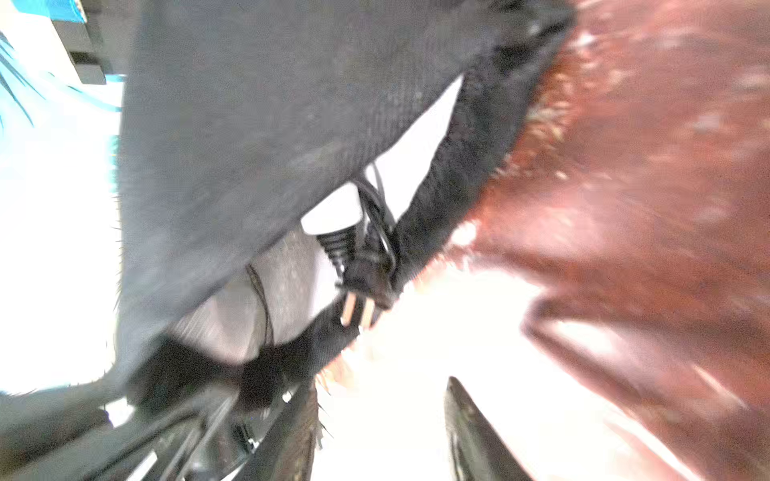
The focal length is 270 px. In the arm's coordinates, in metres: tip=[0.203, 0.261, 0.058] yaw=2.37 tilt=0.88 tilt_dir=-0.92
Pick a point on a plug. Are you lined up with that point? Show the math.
Plug: pixel (369, 277)
Where the gripper would land, going straight down: (463, 327)
Offset right in the picture ≈ -0.044 m
Offset up in the picture ≈ 0.013 m
Picture right, in the arm's axes = (cos(yaw), sin(yaw)) = (cos(2.37), sin(2.37)) = (-0.717, 0.697)
Picture up, in the arm's axes = (-sin(yaw), cos(yaw)) = (-0.697, -0.717)
Move = offset right × picture right + offset up × picture up = -0.044 × (-0.717, 0.697) + 0.013 × (-0.697, -0.717) = (0.022, -0.040) m
Goal = tip + move = (0.203, 0.261) + (0.022, -0.040) = (0.225, 0.221) m
Length of the move = √(0.022² + (-0.040)²) = 0.046 m
Lined up (within 0.02 m)? 0.046 ≥ 0.02, so no
